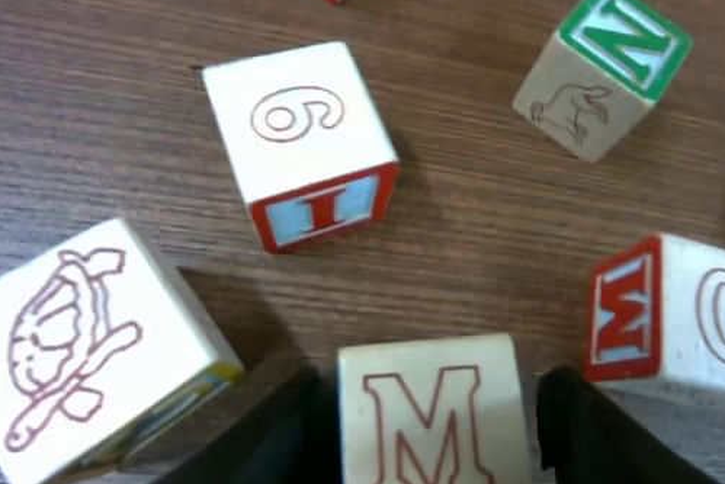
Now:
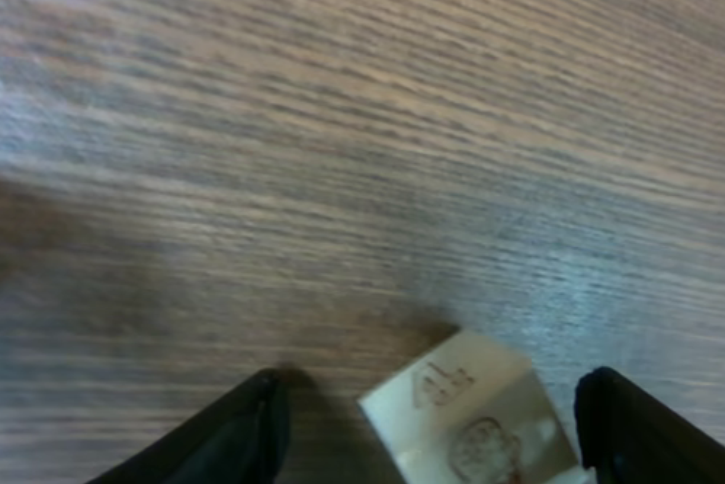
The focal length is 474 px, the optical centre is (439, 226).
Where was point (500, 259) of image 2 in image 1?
out of view
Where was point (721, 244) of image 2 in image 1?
out of view
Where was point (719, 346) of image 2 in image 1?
out of view
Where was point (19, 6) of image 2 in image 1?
out of view
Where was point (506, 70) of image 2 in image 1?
out of view
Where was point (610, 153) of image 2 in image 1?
out of view
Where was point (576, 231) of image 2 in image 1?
out of view
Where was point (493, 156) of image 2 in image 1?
out of view
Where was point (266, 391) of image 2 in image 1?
on the gripper
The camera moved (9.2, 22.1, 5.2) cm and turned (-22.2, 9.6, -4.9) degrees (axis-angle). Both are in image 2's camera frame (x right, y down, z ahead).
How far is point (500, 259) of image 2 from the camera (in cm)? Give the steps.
Same point in image 1: out of view, so can't triangulate
Depth by eye ≈ 12.0 cm
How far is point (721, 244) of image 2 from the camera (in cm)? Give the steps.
Same point in image 1: out of view, so can't triangulate
Depth by eye ≈ 15.0 cm
